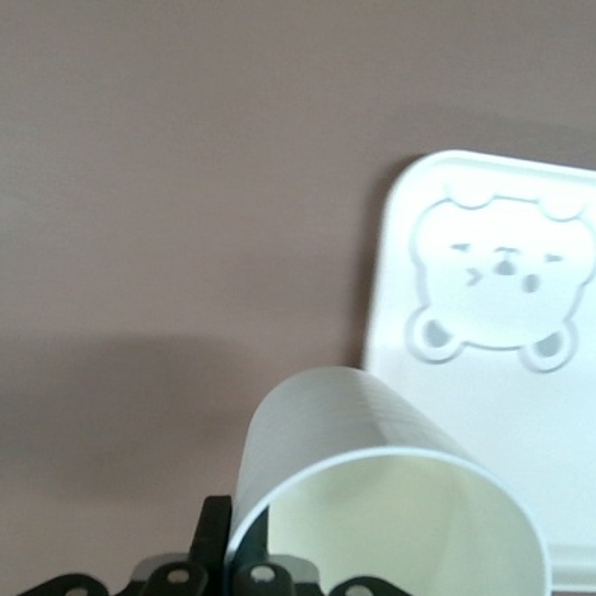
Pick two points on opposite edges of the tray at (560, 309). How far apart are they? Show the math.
Physical size ~ 22.5 cm
Edge pixels: (554, 587), (563, 168)
Size in the image = sqrt((563 - 554)**2 + (587 - 168)**2) = 419 px
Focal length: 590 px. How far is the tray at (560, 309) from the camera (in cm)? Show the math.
Distance = focal length * physical size / size in the image = 590 * 22.5 / 419 = 31.7 cm
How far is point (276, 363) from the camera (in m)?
0.29
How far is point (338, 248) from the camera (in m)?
0.28
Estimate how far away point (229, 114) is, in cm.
27.0
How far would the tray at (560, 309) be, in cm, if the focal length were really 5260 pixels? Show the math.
Distance = focal length * physical size / size in the image = 5260 * 22.5 / 419 = 282.5 cm
